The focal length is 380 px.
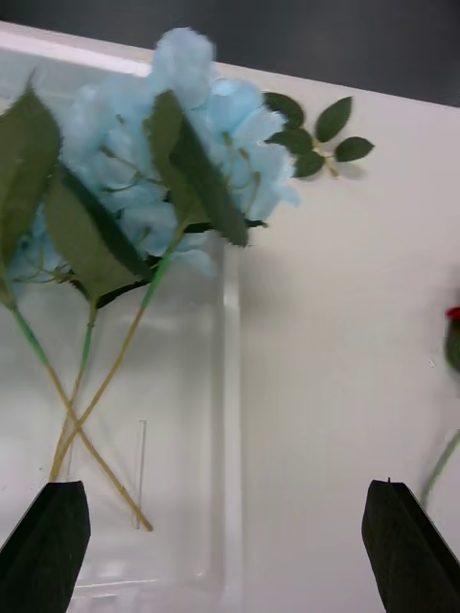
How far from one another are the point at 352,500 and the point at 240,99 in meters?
0.320

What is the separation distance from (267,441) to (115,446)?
0.408ft

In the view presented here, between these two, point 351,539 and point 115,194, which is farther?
point 351,539

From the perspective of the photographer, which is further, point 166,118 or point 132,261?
point 132,261

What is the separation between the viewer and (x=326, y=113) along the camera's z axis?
43.3 cm

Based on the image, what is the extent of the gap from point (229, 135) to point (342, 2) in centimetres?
59.4

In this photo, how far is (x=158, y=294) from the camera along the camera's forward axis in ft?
1.067

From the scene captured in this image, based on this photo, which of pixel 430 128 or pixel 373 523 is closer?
pixel 373 523

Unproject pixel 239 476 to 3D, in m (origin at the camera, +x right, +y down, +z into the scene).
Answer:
(0.008, 0.122, 0.268)

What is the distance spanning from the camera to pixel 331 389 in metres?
0.347

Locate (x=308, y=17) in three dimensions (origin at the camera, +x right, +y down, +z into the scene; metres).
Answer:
(0.134, -0.487, 0.625)

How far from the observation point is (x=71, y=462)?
0.271 m

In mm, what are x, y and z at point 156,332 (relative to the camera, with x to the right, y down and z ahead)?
(-60, 22, 315)

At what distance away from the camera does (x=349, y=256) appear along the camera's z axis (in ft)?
1.317

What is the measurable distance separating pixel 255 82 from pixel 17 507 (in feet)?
1.591

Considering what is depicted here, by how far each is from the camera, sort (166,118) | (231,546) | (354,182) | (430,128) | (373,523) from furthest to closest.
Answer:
1. (430,128)
2. (354,182)
3. (231,546)
4. (166,118)
5. (373,523)

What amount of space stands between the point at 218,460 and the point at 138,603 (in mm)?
102

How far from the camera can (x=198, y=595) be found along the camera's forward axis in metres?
0.254

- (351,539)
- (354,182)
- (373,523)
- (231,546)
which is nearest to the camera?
(373,523)

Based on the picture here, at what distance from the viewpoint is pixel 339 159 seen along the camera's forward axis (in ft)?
1.408

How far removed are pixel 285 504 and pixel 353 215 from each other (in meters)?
0.303

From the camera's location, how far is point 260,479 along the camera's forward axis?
30.7cm

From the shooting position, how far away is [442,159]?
0.490m
